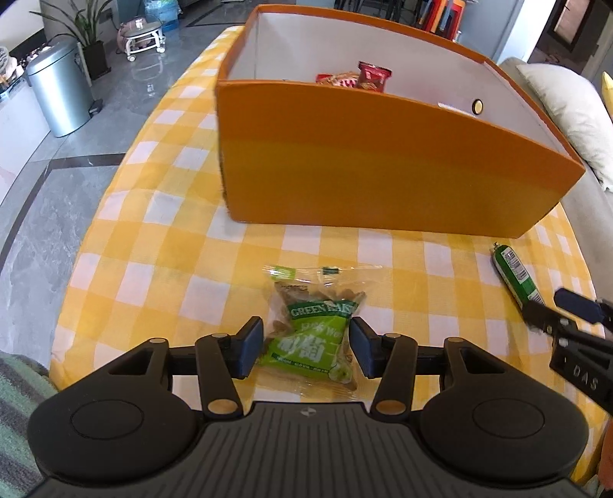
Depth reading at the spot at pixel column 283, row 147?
roughly 5.9in
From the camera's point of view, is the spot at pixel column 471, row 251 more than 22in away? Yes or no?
no
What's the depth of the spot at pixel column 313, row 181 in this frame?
roughly 6.9in
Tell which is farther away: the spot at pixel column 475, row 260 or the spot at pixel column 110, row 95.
the spot at pixel column 110, row 95
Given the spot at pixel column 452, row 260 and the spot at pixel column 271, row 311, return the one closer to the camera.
the spot at pixel column 271, row 311
